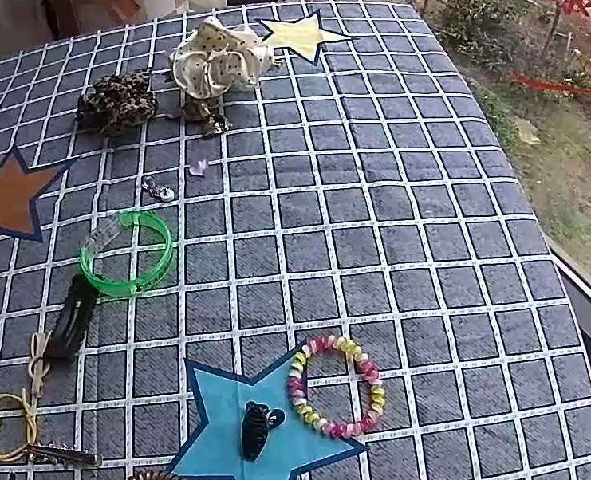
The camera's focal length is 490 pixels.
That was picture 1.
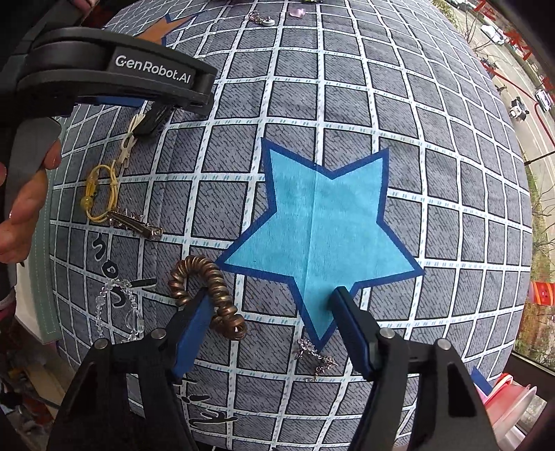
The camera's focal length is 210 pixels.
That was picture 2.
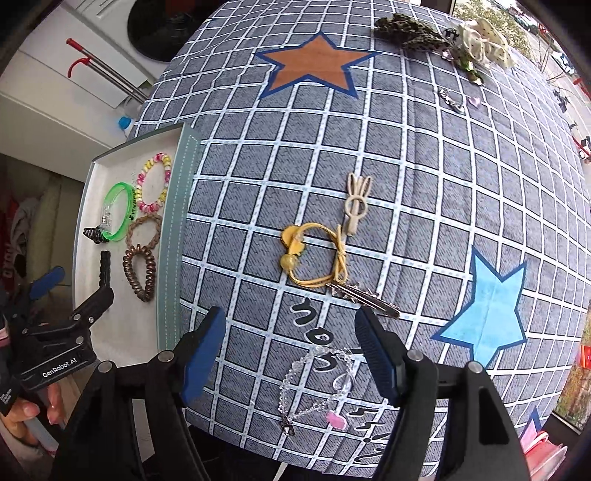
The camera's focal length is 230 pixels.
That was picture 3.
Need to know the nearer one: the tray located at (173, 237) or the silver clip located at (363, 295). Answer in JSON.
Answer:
{"result": "silver clip"}
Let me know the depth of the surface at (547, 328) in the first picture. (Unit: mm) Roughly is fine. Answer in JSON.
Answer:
{"result_mm": 357}
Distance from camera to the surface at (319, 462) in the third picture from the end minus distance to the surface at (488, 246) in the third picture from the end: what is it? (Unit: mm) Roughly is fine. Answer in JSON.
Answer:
{"result_mm": -104}
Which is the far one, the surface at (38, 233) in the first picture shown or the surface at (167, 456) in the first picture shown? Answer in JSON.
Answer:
{"result": "surface at (38, 233) in the first picture shown"}
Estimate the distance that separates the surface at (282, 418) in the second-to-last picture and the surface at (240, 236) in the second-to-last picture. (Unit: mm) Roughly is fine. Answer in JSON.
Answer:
{"result_mm": 141}
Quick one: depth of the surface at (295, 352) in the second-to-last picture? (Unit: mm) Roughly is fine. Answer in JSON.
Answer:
{"result_mm": 120}
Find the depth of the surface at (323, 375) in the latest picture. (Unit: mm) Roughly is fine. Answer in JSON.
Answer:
{"result_mm": 176}
